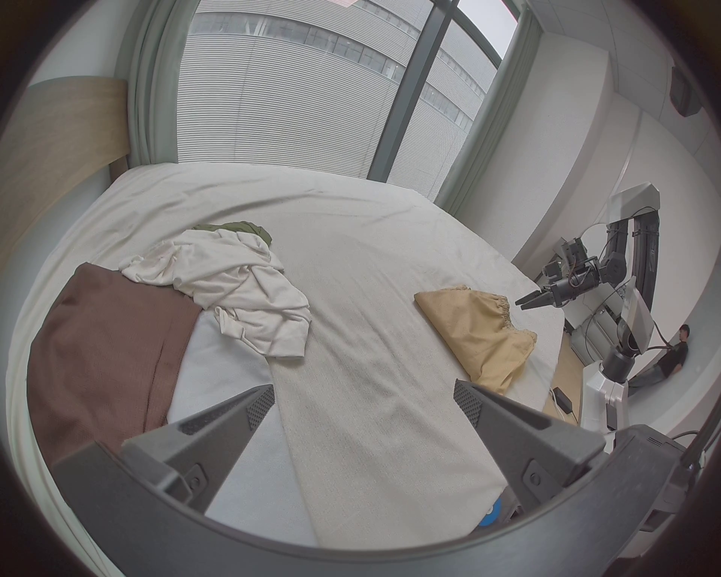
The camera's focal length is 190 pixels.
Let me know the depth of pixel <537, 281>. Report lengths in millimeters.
Somewhere near 1747 mm.
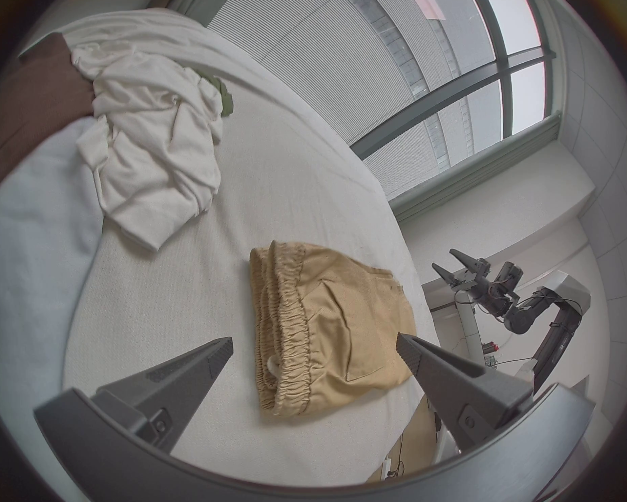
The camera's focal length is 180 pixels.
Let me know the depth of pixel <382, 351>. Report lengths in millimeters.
Somewhere near 226 mm.
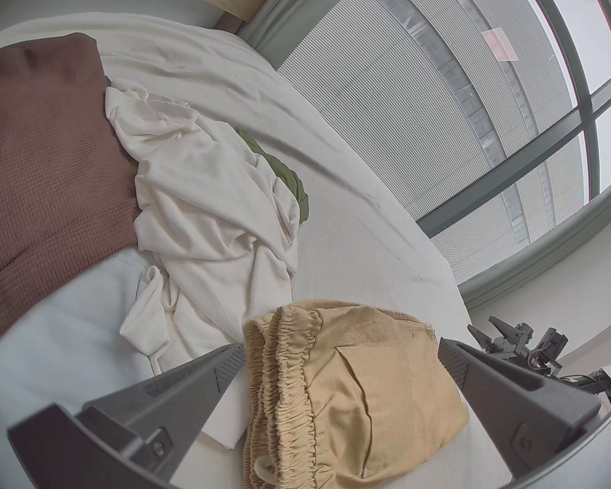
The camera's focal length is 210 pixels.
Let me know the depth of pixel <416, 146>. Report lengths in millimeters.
Somewhere near 1022 mm.
